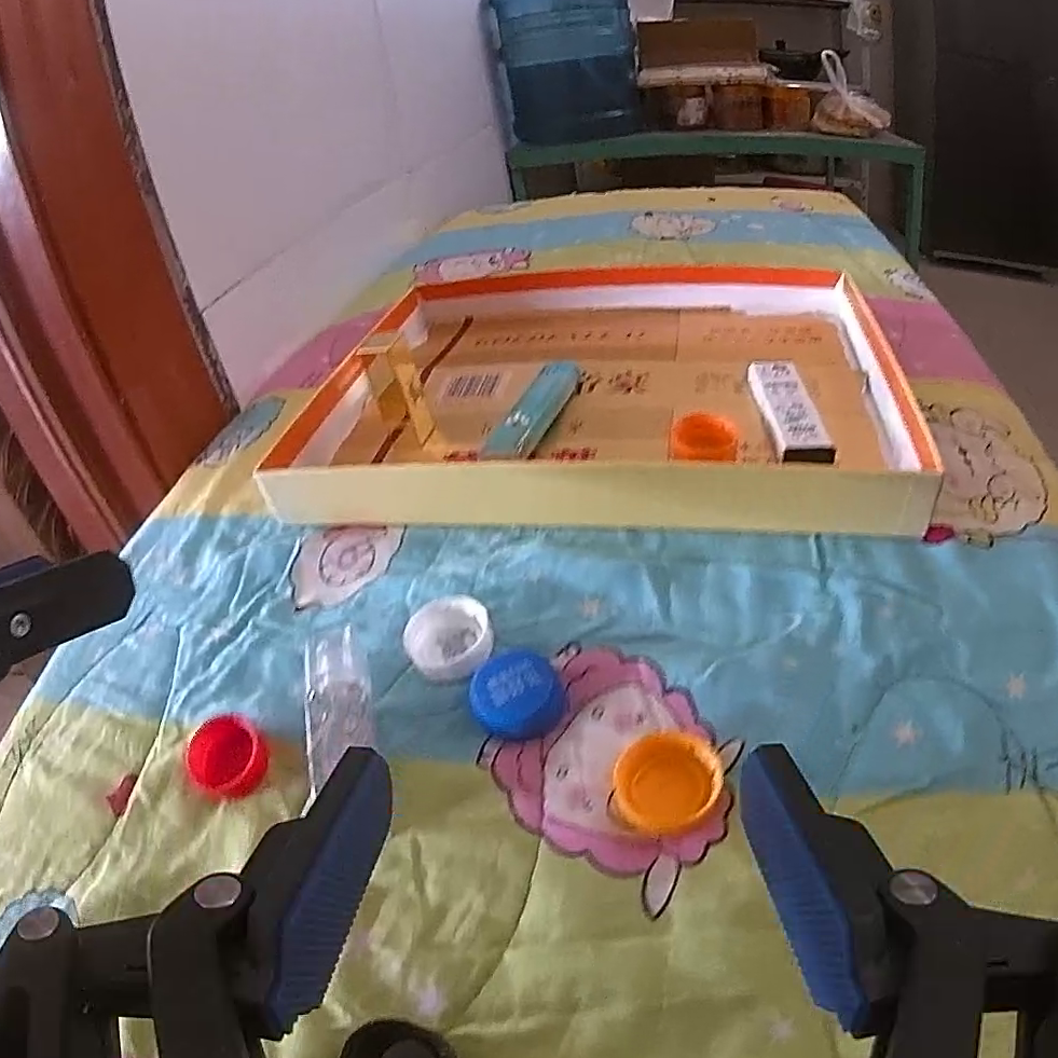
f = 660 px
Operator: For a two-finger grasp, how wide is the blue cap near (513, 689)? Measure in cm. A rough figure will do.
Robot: 3
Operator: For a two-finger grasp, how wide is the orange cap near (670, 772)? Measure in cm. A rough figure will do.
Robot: 3
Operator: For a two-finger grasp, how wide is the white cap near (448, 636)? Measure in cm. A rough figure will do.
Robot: 3
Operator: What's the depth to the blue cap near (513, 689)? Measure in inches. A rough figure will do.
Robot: 8
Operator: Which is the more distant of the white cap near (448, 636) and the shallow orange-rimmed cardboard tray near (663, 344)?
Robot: shallow orange-rimmed cardboard tray
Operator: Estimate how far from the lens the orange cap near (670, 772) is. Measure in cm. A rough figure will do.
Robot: 19
